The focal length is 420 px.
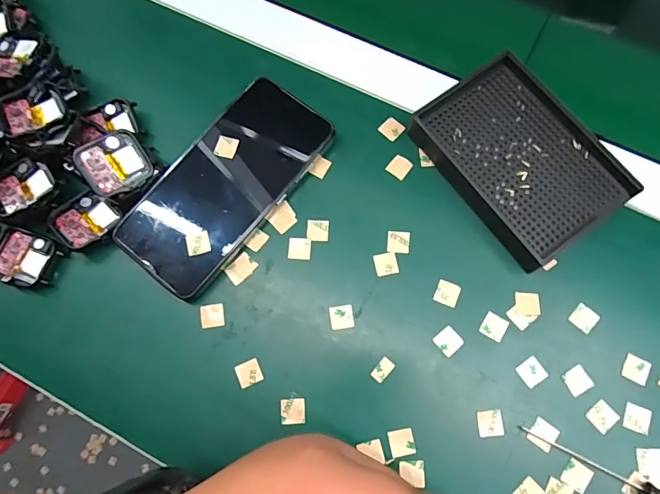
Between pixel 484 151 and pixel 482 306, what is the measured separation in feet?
0.358

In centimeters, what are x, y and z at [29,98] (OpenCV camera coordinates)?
(-20.7, -10.3, 30.4)

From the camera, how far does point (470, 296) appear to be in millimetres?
285

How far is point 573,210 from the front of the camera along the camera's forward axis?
0.930 ft

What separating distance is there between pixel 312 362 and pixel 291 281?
5.8 cm

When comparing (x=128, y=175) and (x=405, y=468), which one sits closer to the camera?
(x=405, y=468)

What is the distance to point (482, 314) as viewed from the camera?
0.922ft

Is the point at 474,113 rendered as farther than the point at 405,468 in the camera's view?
Yes

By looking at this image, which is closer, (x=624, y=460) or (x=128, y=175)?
(x=624, y=460)

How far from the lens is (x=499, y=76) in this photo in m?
0.313

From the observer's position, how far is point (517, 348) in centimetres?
27.4

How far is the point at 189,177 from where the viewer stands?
12.18 inches

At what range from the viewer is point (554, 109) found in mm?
302

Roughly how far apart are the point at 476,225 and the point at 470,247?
0.018 metres

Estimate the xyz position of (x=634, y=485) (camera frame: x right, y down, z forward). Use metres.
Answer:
(0.184, 0.144, 0.245)

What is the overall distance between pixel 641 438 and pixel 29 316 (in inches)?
16.35

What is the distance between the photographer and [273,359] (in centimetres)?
28.3

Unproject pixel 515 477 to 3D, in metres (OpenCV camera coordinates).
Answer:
(0.114, 0.142, 0.253)

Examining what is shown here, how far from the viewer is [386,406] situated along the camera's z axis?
0.270 metres

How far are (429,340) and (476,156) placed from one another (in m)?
0.133

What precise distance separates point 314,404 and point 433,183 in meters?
0.176
